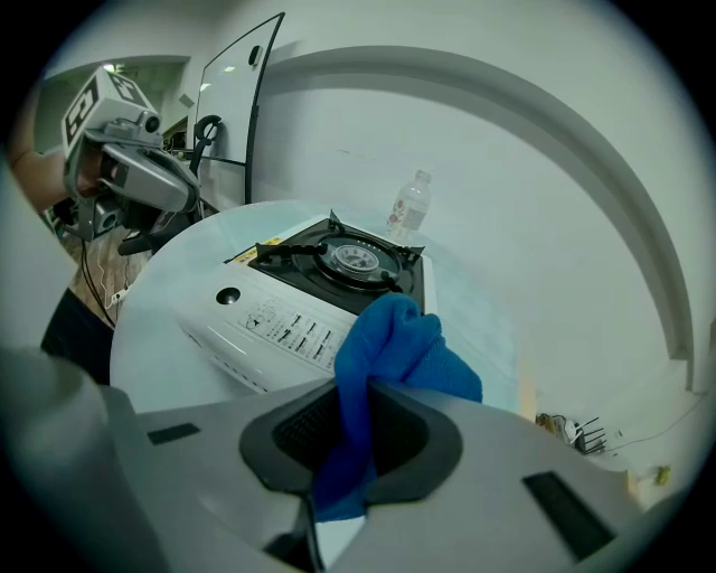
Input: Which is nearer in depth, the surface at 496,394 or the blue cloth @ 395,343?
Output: the blue cloth @ 395,343
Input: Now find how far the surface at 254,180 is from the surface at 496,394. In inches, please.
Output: 71.4 in
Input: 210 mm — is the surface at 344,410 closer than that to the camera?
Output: yes
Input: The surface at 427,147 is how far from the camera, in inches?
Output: 21.9 in
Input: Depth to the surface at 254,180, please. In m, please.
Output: 1.128 m
